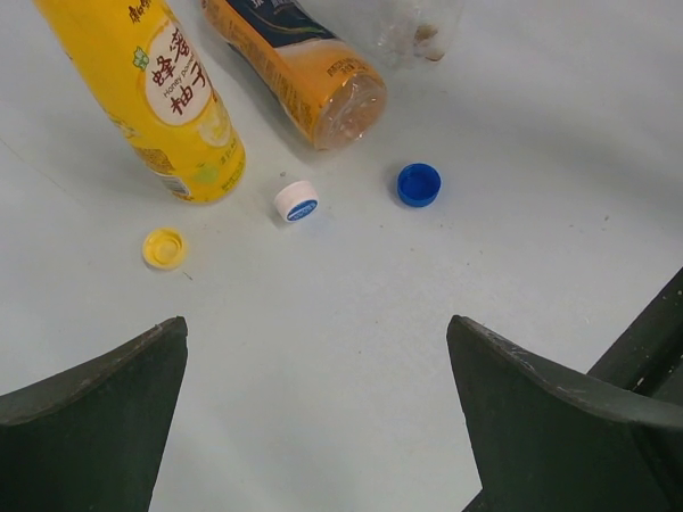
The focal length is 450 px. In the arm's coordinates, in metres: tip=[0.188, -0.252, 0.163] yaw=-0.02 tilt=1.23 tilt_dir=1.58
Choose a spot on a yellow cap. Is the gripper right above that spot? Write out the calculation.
Yellow cap: at (165, 247)
Spot straight below the gripper: (340, 381)
Gap right in the picture ≈ -0.128 m
Gap up in the picture ≈ 0.098 m
Picture right, in the arm's axes = (cos(yaw), sin(yaw)) = (cos(-0.02), sin(-0.02)) = (1.000, -0.020)
Picture up, in the arm's axes = (-sin(yaw), cos(yaw)) = (0.020, 1.000)
Move = gap right × picture right + gap up × picture up = -0.128 × (1.000, -0.020) + 0.098 × (0.020, 1.000) = (-0.126, 0.101) m
Goal = tip + move = (0.188, -0.252) + (-0.126, 0.101) = (0.062, -0.151) m
Length of the move = √((-0.126)² + 0.101²) = 0.161 m
Lined up (within 0.02 m)? 0.161 ≥ 0.02, so no
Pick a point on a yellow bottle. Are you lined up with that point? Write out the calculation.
Yellow bottle: at (128, 46)
Spot straight below the gripper: (340, 381)
Gap right in the picture ≈ -0.092 m
Gap up in the picture ≈ 0.141 m
Picture right, in the arm's axes = (cos(yaw), sin(yaw)) = (cos(-0.02), sin(-0.02)) = (1.000, -0.020)
Picture up, in the arm's axes = (-sin(yaw), cos(yaw)) = (0.020, 1.000)
Move = gap right × picture right + gap up × picture up = -0.092 × (1.000, -0.020) + 0.141 × (0.020, 1.000) = (-0.089, 0.143) m
Goal = tip + move = (0.188, -0.252) + (-0.089, 0.143) = (0.099, -0.109) m
Length of the move = √((-0.089)² + 0.143²) = 0.168 m
Lined up (within 0.02 m)? 0.168 ≥ 0.02, so no
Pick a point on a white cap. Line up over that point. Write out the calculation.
White cap: at (297, 199)
Spot straight below the gripper: (340, 381)
Gap right in the picture ≈ -0.025 m
Gap up in the picture ≈ 0.119 m
Picture right, in the arm's axes = (cos(yaw), sin(yaw)) = (cos(-0.02), sin(-0.02)) = (1.000, -0.020)
Picture up, in the arm's axes = (-sin(yaw), cos(yaw)) = (0.020, 1.000)
Move = gap right × picture right + gap up × picture up = -0.025 × (1.000, -0.020) + 0.119 × (0.020, 1.000) = (-0.023, 0.119) m
Goal = tip + move = (0.188, -0.252) + (-0.023, 0.119) = (0.165, -0.133) m
Length of the move = √((-0.023)² + 0.119²) = 0.121 m
Lined up already (within 0.02 m)? 0.121 ≥ 0.02, so no
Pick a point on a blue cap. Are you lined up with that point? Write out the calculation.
Blue cap: at (418, 181)
Spot straight below the gripper: (340, 381)
Gap right in the picture ≈ 0.060 m
Gap up in the picture ≈ 0.139 m
Picture right, in the arm's axes = (cos(yaw), sin(yaw)) = (cos(-0.02), sin(-0.02)) = (1.000, -0.020)
Picture up, in the arm's axes = (-sin(yaw), cos(yaw)) = (0.020, 1.000)
Move = gap right × picture right + gap up × picture up = 0.060 × (1.000, -0.020) + 0.139 × (0.020, 1.000) = (0.063, 0.138) m
Goal = tip + move = (0.188, -0.252) + (0.063, 0.138) = (0.251, -0.114) m
Length of the move = √(0.063² + 0.138²) = 0.152 m
Lined up (within 0.02 m)? 0.152 ≥ 0.02, so no
